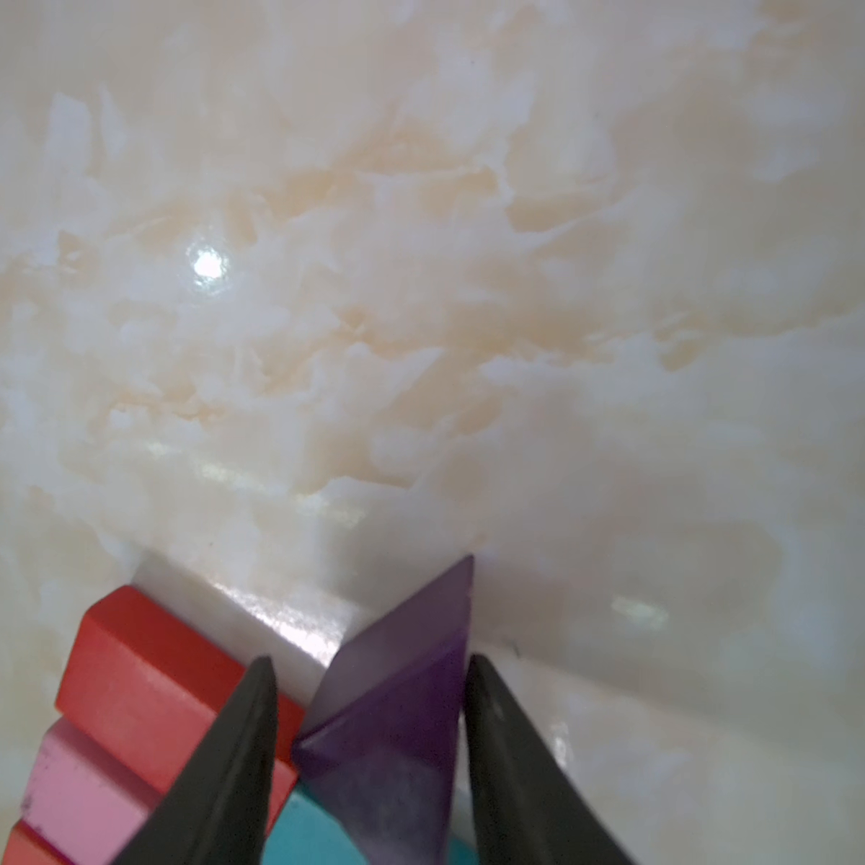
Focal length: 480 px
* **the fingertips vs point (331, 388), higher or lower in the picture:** Lower.
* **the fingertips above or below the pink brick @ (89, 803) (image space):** Above.
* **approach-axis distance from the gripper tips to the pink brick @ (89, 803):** 0.005 metres.
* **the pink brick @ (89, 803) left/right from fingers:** Left by 0.071 metres.
